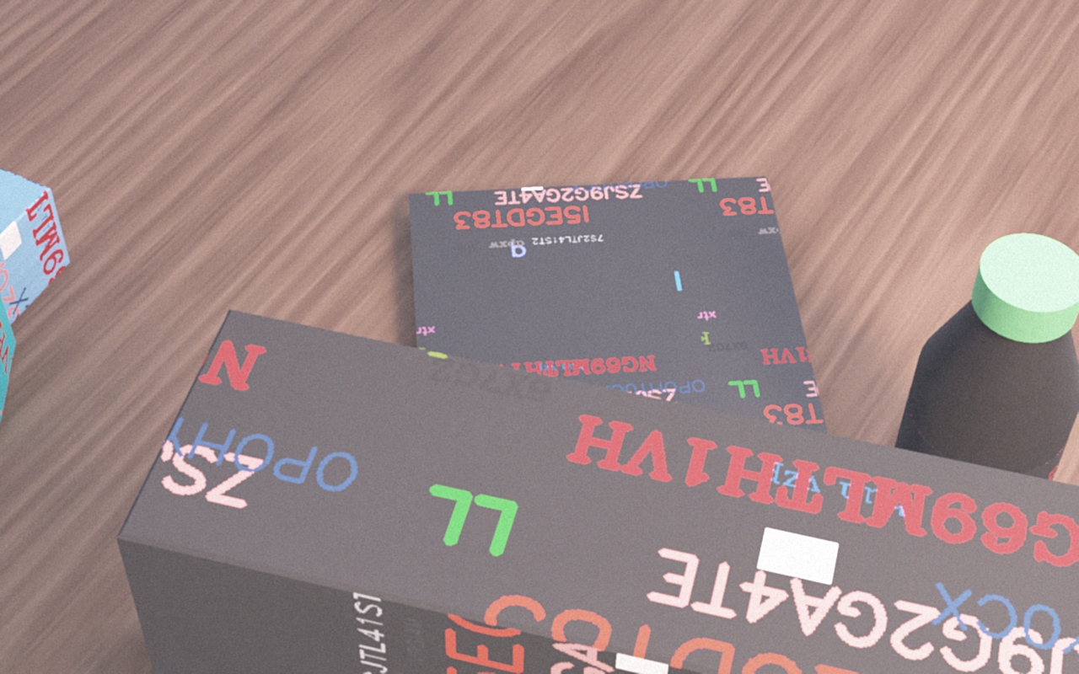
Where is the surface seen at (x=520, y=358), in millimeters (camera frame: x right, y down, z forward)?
(-7, 8, 675)

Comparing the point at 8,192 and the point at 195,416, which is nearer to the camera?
the point at 195,416

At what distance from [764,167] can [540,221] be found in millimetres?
105

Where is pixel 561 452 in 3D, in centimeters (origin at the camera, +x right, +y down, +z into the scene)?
(0.4, 2.0, 30.9)

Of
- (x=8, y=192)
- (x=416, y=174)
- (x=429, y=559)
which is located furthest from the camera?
(x=416, y=174)

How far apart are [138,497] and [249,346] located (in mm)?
36

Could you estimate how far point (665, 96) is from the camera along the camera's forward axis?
2.596ft

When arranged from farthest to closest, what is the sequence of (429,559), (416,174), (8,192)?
1. (416,174)
2. (8,192)
3. (429,559)

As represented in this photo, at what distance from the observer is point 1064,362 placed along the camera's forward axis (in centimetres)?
53.0

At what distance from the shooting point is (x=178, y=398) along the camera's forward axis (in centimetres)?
67.9

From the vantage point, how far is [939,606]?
291 millimetres

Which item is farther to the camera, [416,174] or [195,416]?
[416,174]

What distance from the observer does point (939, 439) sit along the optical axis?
0.549 m

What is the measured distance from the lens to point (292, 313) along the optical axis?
2.318 feet

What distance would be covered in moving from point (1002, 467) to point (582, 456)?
10.65 inches

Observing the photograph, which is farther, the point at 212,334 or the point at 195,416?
the point at 212,334

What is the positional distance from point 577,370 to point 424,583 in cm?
38.2

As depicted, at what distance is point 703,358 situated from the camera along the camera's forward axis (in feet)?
2.218

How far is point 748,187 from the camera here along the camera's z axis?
0.735 meters

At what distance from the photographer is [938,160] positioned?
0.768 m

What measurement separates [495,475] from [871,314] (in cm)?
42.8

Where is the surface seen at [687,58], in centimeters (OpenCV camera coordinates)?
(6.5, -12.3, 80.8)

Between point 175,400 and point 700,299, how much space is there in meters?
0.200
